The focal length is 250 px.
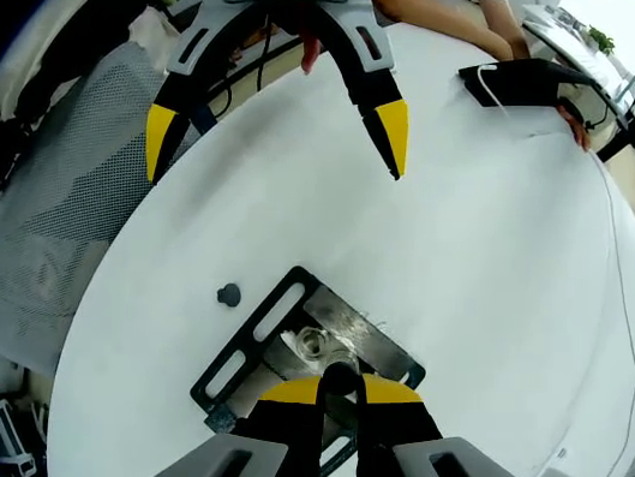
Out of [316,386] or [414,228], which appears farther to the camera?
[414,228]

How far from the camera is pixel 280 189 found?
0.223 metres

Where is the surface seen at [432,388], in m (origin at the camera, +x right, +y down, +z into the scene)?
(0.093, 0.122, 0.167)

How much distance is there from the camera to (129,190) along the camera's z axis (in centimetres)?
24.2

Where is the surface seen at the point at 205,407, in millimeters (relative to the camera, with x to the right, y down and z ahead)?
(-96, 138, 163)

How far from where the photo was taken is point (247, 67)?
3.875 ft

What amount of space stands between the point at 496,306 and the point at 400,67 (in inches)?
12.28

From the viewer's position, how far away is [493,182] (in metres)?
0.219

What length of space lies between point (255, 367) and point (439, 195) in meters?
0.213

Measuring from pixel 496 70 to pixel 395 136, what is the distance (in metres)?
0.226

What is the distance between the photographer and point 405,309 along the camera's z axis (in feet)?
0.617

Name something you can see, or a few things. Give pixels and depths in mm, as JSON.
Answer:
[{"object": "rubber stopper", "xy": [341, 380], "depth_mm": 112}]

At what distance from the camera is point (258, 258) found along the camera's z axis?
0.206 meters

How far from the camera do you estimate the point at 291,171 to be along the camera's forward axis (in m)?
0.229

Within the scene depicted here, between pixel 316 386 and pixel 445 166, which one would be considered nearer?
pixel 316 386

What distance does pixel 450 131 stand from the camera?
0.239 metres

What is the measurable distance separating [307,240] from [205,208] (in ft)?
0.338

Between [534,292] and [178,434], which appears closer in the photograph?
[178,434]
